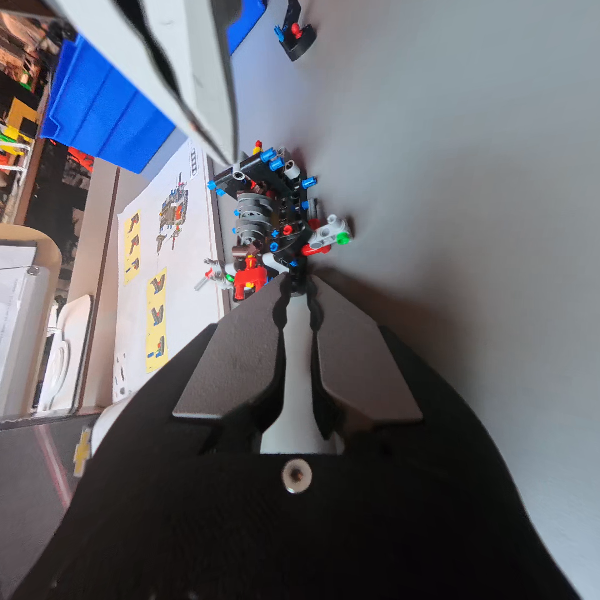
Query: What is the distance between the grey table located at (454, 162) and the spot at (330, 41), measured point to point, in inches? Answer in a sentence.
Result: The Euclidean distance from the grey table located at (454, 162) to the spot at (330, 41) measures 6.0 inches.
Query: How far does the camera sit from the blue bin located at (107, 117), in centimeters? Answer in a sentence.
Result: From the lens, the blue bin located at (107, 117) is about 29.7 centimeters away.
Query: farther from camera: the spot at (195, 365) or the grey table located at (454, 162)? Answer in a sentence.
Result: Of the spot at (195, 365) and the grey table located at (454, 162), the camera is farther from the grey table located at (454, 162).
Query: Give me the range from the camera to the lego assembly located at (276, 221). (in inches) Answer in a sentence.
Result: The lego assembly located at (276, 221) sits 6.2 inches from the camera.
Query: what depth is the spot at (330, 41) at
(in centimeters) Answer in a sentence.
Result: In camera coordinates, the spot at (330, 41) has a depth of 18.6 centimeters.
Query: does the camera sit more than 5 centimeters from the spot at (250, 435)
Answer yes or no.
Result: Yes.
